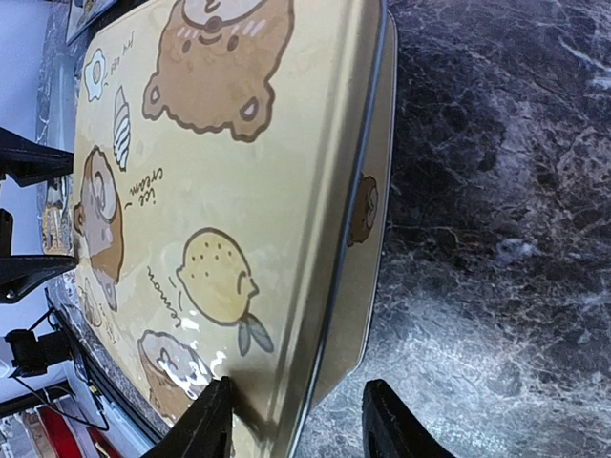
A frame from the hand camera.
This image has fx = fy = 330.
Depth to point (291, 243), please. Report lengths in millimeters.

Close to 73 mm.

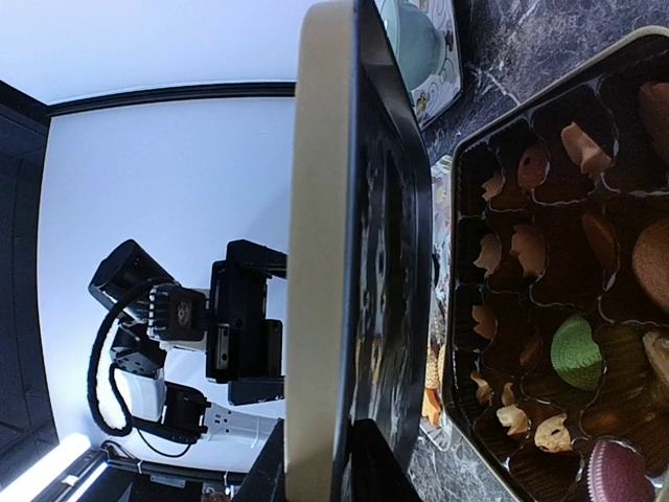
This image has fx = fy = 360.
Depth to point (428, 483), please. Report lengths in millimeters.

Close to 367 mm.

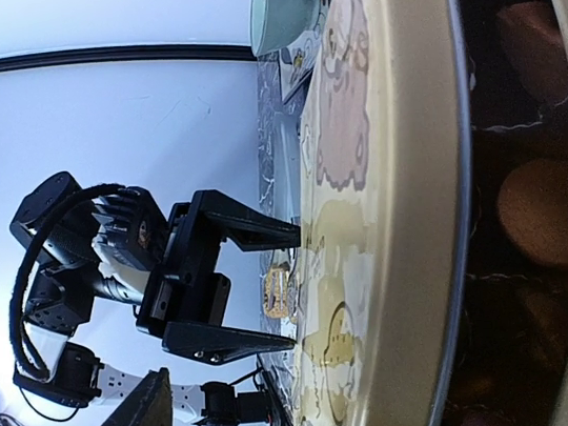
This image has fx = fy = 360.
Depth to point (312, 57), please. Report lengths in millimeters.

Close to 364 mm.

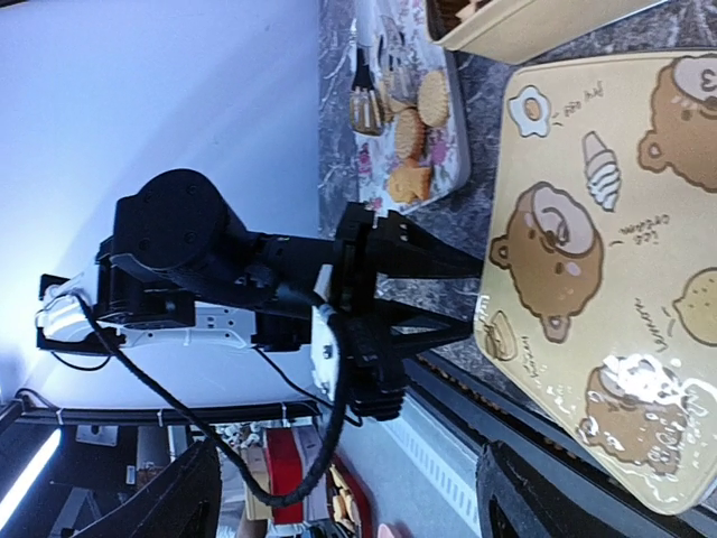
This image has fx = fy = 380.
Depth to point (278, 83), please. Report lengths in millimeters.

Close to 757 mm.

